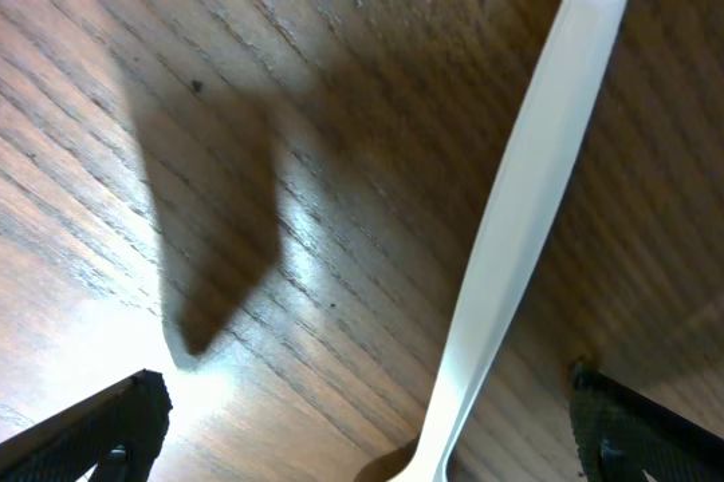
- jaw alignment to the white plastic spoon at pixel <543, 145>: 29 millimetres right, 56 millimetres up
